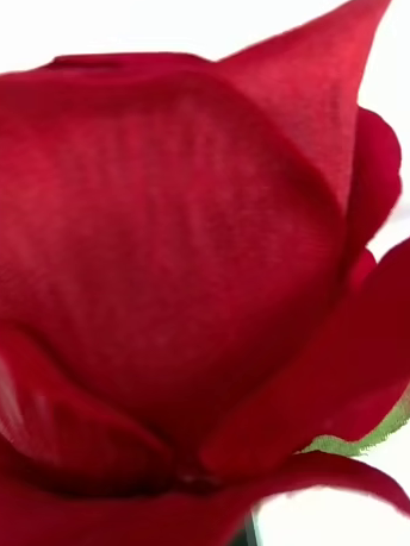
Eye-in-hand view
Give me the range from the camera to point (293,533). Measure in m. 0.382
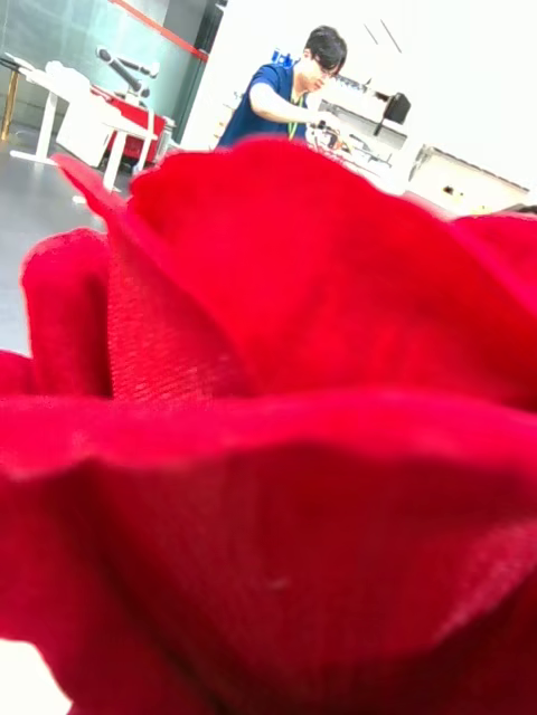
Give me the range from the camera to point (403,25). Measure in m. 4.383
